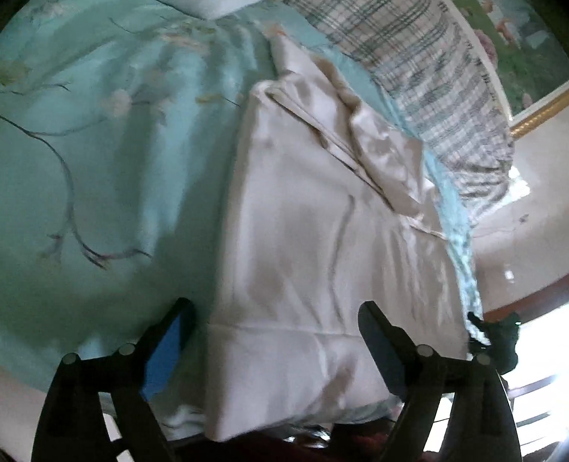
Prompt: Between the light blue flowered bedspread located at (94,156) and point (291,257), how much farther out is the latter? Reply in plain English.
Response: Point (291,257) sits 2.9 inches further back.

